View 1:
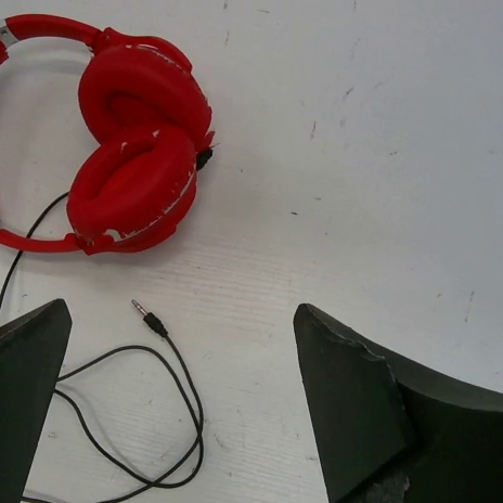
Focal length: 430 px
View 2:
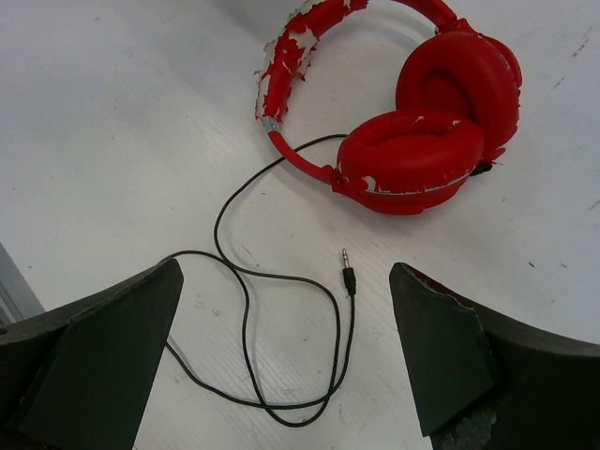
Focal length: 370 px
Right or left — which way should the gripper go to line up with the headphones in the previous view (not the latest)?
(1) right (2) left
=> (2) left
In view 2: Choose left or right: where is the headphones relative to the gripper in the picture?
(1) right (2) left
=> (1) right
